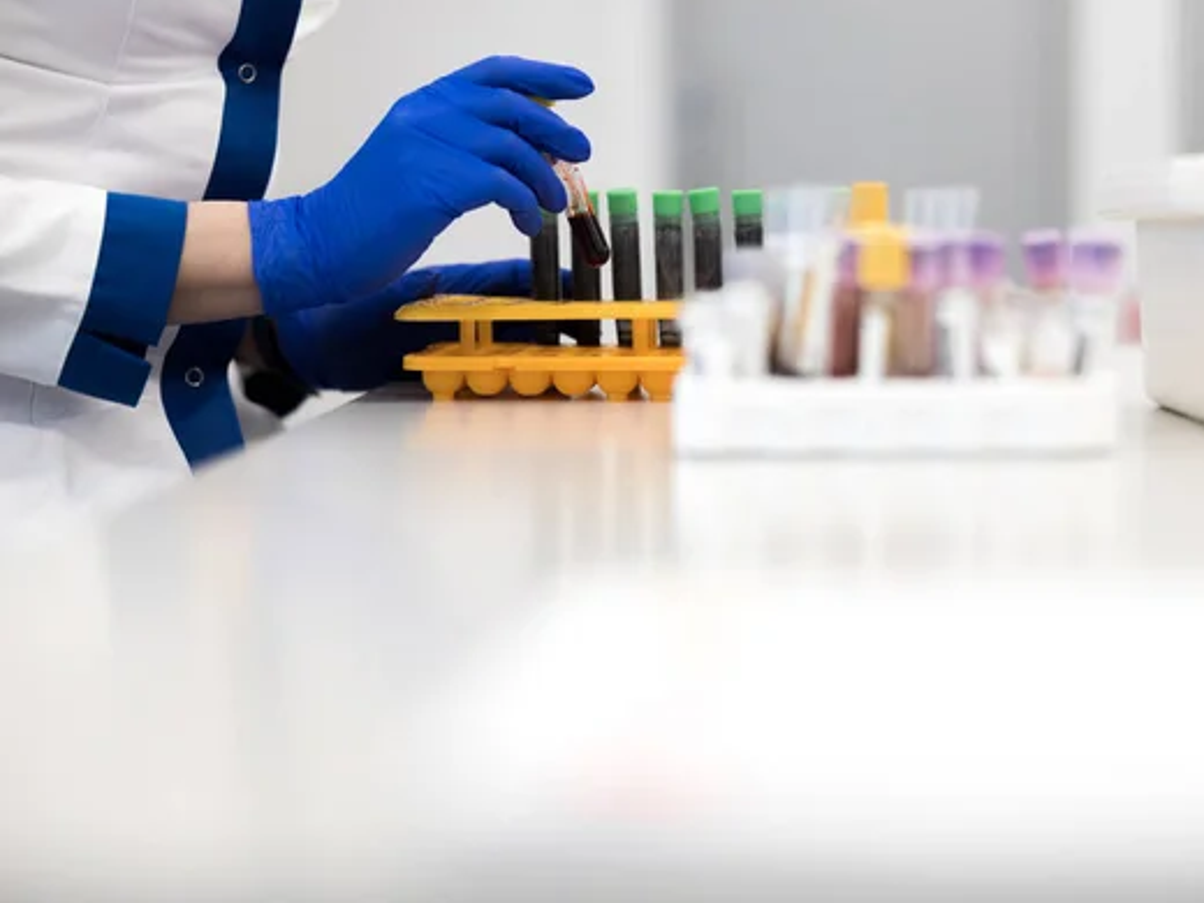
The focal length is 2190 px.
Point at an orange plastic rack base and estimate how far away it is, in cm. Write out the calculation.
Location: (545, 362)
Opposite edges: (406, 357), (684, 355)
Apparent size = sqrt((684 - 406)^2 + (357 - 355)^2) = 278 px
Real size: about 12.9 cm
Depth = focal length * real size / apparent size = 2190 * 12.9 / 278 = 101.6 cm
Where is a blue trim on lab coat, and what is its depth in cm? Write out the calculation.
Location: (126, 299)
Opposite edges: (98, 397), (156, 200)
Apparent size = sqrt((156 - 98)^2 + (397 - 200)^2) = 205 px
Real size: about 10.0 cm
Depth = focal length * real size / apparent size = 2190 * 10.0 / 205 = 106.8 cm
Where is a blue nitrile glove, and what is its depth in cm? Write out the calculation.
Location: (420, 184)
Opposite edges: (258, 283), (589, 79)
Apparent size = sqrt((589 - 258)^2 + (283 - 79)^2) = 389 px
Real size: about 18.9 cm
Depth = focal length * real size / apparent size = 2190 * 18.9 / 389 = 106.4 cm
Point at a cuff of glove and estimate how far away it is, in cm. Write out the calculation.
Location: (281, 258)
Opposite edges: (272, 202), (292, 313)
Apparent size = sqrt((292 - 272)^2 + (313 - 202)^2) = 113 px
Real size: about 5.6 cm
Depth = focal length * real size / apparent size = 2190 * 5.6 / 113 = 108.5 cm
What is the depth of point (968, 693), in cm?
61.6
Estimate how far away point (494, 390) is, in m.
1.02
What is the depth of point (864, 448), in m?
0.81
